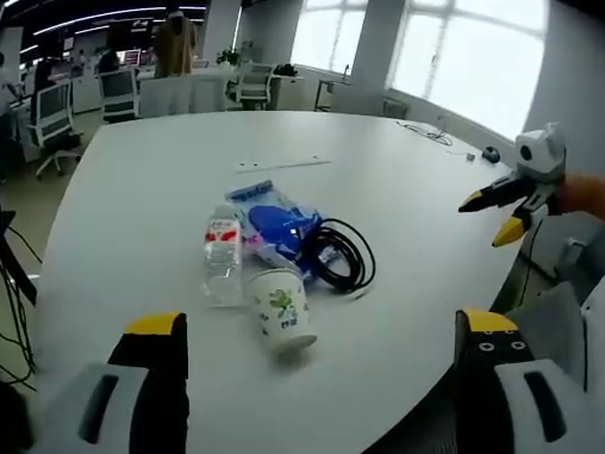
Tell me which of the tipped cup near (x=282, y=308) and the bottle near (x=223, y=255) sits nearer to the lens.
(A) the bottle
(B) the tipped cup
B
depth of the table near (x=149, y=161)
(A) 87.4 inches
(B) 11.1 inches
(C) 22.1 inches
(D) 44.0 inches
C
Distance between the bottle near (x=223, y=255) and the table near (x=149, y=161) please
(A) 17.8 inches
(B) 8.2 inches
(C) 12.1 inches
A
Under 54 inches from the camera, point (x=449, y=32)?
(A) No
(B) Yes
A
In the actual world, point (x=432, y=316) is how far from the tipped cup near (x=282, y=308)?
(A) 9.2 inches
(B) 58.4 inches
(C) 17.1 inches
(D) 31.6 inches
A
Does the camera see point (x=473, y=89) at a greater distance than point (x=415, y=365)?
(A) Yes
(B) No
A
